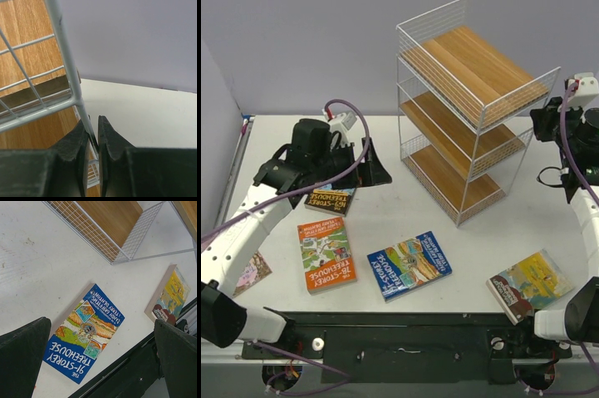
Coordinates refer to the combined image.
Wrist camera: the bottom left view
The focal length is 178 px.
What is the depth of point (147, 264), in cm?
54.3
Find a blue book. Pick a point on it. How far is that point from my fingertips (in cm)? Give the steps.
Where the fingertips would meet: pixel (101, 321), depth ≈ 14.9 cm
Blue book: pixel (70, 357), depth ≈ 38.4 cm
Forward = object depth - fingertip depth = 38.4 - 14.9 = 23.5 cm
Right of the fingertips ≈ -7.5 cm
Down from the fingertips ≈ 10.3 cm
Distance = √(forward² + right² + down²) = √(23.5² + (-7.5)² + 10.3²) = 26.7 cm
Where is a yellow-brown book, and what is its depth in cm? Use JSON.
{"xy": [170, 297], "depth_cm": 57.5}
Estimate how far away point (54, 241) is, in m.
0.38
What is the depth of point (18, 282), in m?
0.34
